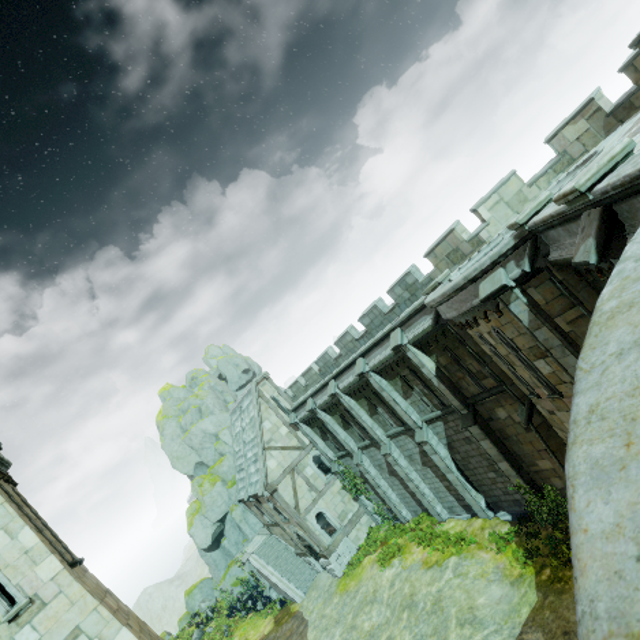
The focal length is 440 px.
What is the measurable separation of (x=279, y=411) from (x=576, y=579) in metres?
31.1

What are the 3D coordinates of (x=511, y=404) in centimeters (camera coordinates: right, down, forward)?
(753, 335, 1666)

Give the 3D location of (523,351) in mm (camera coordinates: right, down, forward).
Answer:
(5572, 875, 11601)

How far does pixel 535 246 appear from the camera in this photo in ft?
31.3

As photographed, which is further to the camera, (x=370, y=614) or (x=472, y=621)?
(x=370, y=614)

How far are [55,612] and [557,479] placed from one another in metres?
16.7

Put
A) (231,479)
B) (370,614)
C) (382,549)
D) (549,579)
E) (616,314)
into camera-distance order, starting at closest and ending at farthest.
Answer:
(616,314) < (549,579) < (370,614) < (382,549) < (231,479)

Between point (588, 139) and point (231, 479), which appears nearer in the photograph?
point (588, 139)

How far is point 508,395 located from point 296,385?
2234cm

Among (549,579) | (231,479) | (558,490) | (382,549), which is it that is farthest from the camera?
(231,479)

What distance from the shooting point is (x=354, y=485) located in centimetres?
3003

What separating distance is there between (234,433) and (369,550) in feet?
49.7

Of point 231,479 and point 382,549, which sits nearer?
point 382,549

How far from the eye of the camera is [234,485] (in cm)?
4158

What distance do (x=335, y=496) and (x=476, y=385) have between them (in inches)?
660

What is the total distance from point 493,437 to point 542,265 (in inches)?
416

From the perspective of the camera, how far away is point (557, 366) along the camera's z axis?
434 inches

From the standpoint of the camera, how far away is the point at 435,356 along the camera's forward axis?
1821cm

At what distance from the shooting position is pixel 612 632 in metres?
0.82

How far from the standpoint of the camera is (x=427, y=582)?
64.5ft

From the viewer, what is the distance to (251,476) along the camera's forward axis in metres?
31.9

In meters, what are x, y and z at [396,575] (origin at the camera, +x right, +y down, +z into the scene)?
(4.07, 13.44, 22.41)

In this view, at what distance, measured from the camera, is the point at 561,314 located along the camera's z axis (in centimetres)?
1015
